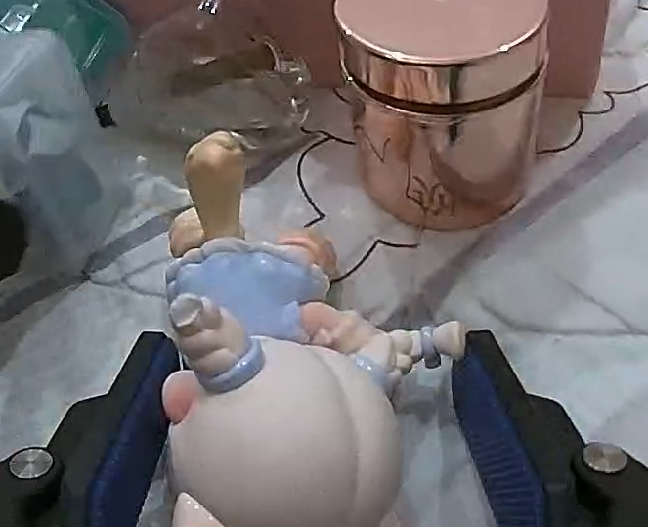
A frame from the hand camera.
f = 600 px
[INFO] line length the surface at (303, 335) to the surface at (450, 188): 5 cm.
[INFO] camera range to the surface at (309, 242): 13 cm.
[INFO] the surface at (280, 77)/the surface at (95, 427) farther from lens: The surface at (280, 77).
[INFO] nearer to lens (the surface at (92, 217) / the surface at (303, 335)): The surface at (303, 335).
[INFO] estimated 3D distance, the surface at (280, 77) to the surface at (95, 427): 10 cm.
